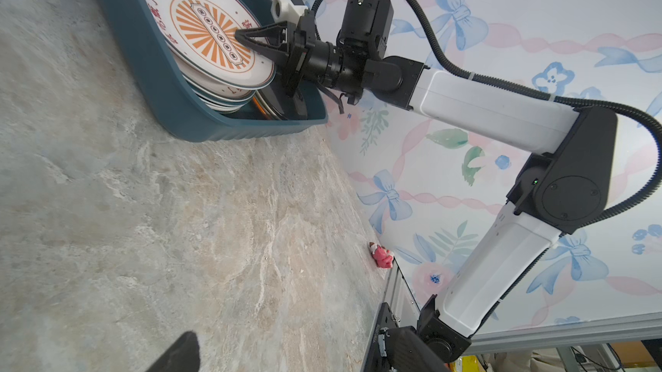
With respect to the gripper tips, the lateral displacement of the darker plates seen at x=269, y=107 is 2.0 inches to the left.
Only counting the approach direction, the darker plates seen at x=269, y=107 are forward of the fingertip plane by 14.4 inches.
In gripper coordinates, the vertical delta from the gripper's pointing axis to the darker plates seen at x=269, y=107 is 0.7 inches up.
